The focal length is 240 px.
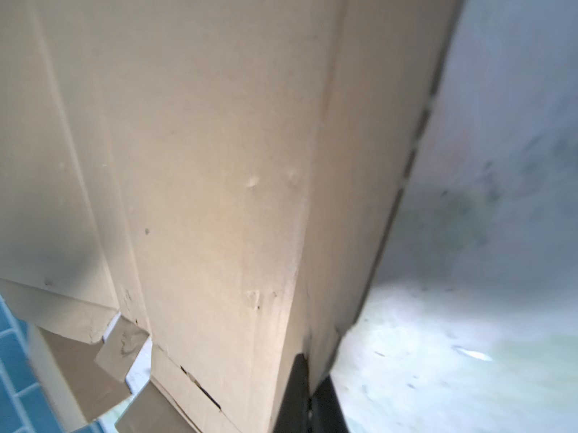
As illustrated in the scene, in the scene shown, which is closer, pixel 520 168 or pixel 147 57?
pixel 520 168

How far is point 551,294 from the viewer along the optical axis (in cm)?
7.4

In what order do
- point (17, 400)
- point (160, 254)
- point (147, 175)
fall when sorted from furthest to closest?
point (17, 400), point (160, 254), point (147, 175)

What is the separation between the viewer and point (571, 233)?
69 millimetres

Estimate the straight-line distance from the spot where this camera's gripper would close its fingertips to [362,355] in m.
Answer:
0.046

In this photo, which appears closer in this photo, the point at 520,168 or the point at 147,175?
the point at 520,168

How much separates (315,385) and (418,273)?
58 mm

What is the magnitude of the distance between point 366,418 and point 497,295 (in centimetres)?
9.7

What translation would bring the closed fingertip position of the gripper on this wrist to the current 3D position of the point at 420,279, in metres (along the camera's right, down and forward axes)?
(0.049, -0.030, 0.005)

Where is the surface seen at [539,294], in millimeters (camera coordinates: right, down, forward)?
(86, 25, 76)

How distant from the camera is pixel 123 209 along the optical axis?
189 mm

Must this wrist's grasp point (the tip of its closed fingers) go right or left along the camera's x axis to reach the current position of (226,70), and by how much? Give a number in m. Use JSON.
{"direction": "left", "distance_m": 0.032}

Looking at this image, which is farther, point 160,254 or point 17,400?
point 17,400

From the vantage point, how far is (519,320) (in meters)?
0.081

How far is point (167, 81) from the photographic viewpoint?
12.7cm

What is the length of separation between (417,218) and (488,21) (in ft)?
0.198

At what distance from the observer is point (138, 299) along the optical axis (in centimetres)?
23.9

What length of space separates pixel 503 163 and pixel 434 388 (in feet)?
0.311

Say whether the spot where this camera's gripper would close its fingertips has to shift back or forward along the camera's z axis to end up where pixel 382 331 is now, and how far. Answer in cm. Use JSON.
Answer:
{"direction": "forward", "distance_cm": 2.1}

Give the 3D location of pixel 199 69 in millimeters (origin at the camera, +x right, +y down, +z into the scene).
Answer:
(-39, -61, 115)

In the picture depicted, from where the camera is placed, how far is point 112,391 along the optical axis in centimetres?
34.0

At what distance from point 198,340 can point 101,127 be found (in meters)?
0.155

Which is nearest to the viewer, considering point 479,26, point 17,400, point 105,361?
point 479,26

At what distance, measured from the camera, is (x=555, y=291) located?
74mm

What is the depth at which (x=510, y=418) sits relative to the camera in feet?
0.294

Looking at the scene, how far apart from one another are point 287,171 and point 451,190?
0.065 meters

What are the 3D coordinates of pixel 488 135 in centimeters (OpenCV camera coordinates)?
(6.5, -2.5, 7.6)
